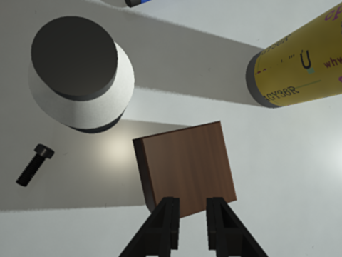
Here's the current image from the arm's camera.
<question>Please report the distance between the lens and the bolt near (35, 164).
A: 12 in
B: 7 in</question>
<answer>B: 7 in</answer>
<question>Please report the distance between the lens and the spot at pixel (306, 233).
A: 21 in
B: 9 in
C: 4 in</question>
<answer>B: 9 in</answer>
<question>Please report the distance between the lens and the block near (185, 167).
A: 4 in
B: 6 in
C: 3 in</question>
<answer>B: 6 in</answer>
